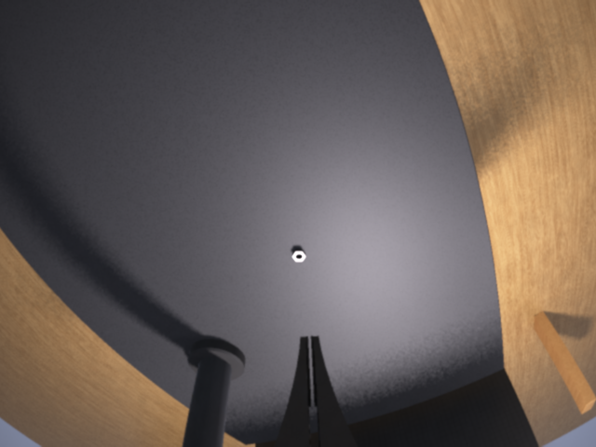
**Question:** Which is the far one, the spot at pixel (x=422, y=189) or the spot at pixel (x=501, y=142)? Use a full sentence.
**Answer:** In terms of distance to the camera, between the spot at pixel (x=422, y=189) and the spot at pixel (x=501, y=142) the larger belongs to the spot at pixel (x=501, y=142).

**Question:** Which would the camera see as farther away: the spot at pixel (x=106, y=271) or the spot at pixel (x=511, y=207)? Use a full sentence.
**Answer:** In terms of distance to the camera, between the spot at pixel (x=106, y=271) and the spot at pixel (x=511, y=207) the larger belongs to the spot at pixel (x=511, y=207).

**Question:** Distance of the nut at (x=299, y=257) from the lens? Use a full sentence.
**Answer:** The nut at (x=299, y=257) has a depth from the camera of 15.5 inches.

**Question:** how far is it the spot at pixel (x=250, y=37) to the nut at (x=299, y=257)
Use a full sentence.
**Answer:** The vector from the spot at pixel (x=250, y=37) to the nut at (x=299, y=257) has a length of 9.5 inches.

